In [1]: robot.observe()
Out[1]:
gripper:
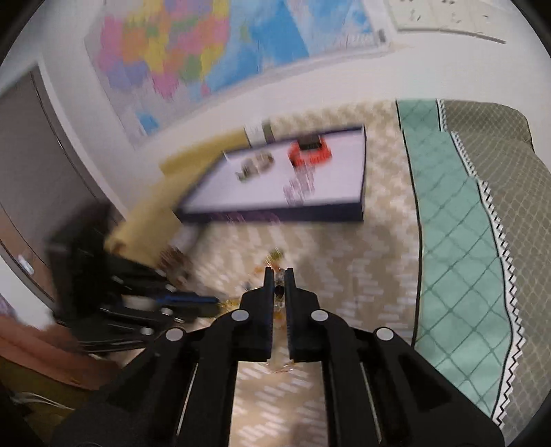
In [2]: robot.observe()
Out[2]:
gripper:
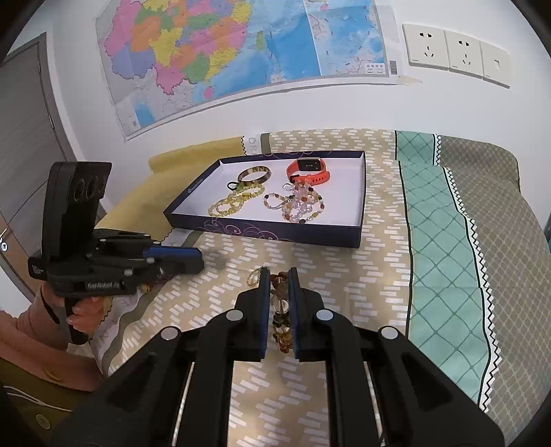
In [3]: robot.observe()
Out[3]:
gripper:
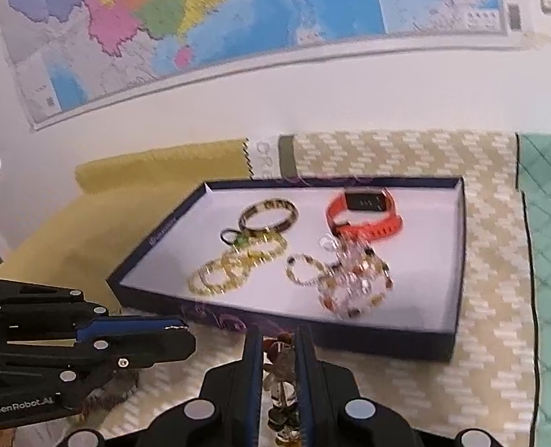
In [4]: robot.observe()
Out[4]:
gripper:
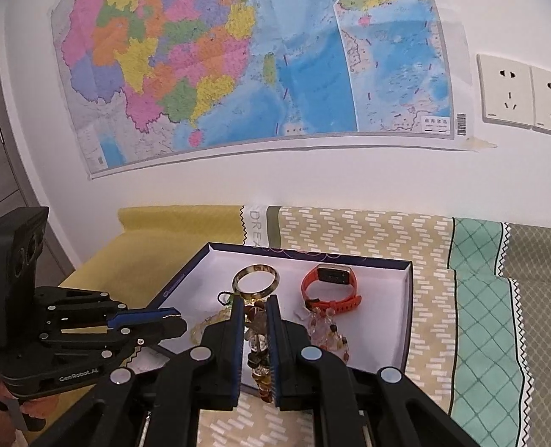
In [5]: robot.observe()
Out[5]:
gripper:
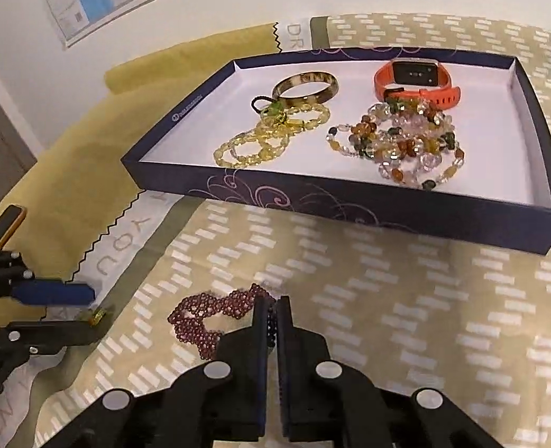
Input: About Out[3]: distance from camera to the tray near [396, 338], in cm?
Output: 21.2 cm.
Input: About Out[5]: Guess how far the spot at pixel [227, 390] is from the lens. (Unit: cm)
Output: 7.4 cm.
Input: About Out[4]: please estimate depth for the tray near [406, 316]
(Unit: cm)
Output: 23.3 cm.
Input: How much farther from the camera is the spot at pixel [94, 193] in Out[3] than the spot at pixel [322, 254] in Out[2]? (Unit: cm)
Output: 43.1 cm.
